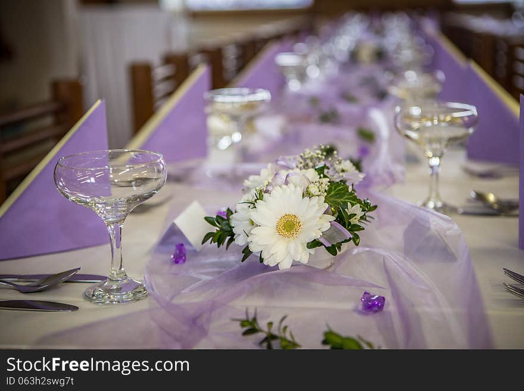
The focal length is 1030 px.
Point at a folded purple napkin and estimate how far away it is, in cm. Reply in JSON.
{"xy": [178, 122], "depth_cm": 132.2}
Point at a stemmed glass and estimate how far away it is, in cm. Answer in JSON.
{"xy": [111, 204], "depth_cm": 80.0}
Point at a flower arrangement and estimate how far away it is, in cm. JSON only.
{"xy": [296, 209], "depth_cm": 78.0}
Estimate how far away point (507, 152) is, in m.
1.244
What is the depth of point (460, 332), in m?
0.714
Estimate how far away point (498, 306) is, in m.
0.788
